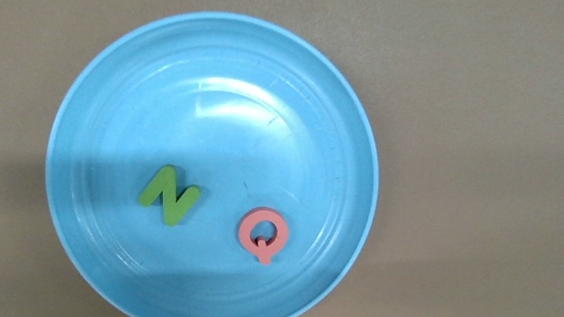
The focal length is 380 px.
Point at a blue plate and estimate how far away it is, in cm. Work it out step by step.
Location: (222, 98)
Edge pixels: (47, 182), (376, 156)
Span in the image = √((376 − 47)² + (182 − 156)²) = 330 px
Physical span ≈ 19.4 cm
Distance = focal length × physical span ÷ span in the image = 380 × 19.4 ÷ 330 = 22.3 cm
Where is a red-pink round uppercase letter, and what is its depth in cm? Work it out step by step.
Location: (263, 249)
Edge pixels: (245, 215), (281, 248)
Span in the image = √((281 − 245)² + (248 − 215)²) = 49 px
Physical span ≈ 3.3 cm
Distance = focal length × physical span ÷ span in the image = 380 × 3.3 ÷ 49 = 25.6 cm
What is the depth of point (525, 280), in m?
0.28
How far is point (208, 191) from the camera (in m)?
0.25
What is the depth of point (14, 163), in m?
0.24
